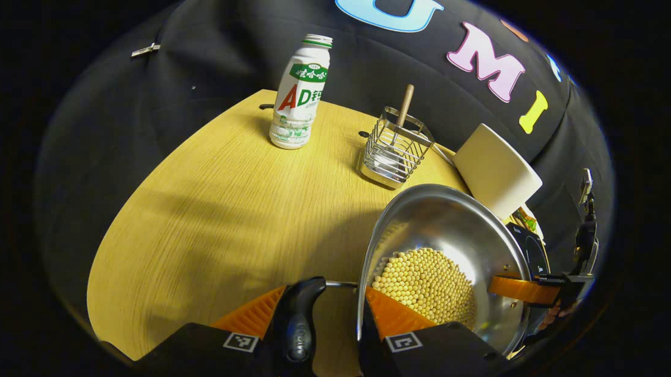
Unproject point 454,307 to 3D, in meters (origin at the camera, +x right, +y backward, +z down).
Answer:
(0.149, -0.159, 0.158)

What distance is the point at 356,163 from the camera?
31.3 cm

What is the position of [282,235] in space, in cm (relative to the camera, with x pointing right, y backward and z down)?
(-5.1, -17.4, 5.0)

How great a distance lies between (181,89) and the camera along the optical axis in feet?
1.228

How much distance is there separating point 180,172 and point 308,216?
0.558ft

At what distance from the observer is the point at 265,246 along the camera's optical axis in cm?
16.0

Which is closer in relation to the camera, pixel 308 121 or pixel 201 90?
pixel 308 121

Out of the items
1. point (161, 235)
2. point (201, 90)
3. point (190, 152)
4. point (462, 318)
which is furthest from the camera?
point (201, 90)

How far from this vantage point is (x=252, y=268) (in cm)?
14.0

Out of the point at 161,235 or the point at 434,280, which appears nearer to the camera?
the point at 161,235

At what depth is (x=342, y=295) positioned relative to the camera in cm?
14.7

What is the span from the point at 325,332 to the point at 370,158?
0.254 m

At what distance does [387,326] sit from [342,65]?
63.5cm

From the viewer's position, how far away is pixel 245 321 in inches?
2.83

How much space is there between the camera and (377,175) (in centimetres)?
27.7

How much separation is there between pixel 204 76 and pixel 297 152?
47.6cm

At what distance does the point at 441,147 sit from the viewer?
0.563 meters

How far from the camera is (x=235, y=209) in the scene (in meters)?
0.176

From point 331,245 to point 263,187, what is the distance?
0.345 feet

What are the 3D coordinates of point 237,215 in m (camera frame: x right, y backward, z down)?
(-0.097, -0.172, 0.029)

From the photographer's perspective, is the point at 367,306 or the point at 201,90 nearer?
the point at 367,306

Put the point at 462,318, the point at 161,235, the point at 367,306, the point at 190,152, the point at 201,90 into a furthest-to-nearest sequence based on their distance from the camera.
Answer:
the point at 201,90
the point at 190,152
the point at 462,318
the point at 161,235
the point at 367,306

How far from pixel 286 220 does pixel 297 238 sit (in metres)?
0.026
